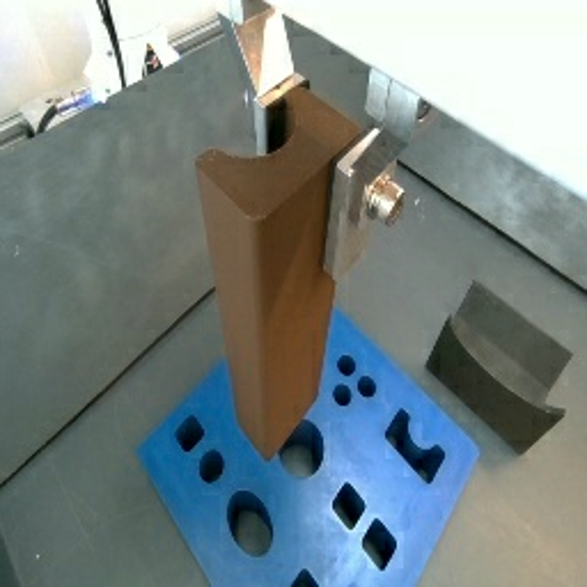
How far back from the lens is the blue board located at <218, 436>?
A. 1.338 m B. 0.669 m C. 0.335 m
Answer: C
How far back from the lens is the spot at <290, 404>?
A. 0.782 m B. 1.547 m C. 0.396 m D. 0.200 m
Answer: D
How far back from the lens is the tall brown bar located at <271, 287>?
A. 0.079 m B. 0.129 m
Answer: B
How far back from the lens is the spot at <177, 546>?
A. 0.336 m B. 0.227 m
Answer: A
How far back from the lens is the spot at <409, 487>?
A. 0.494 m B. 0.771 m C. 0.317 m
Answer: C
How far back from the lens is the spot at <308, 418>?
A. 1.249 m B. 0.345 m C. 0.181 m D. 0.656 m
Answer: B
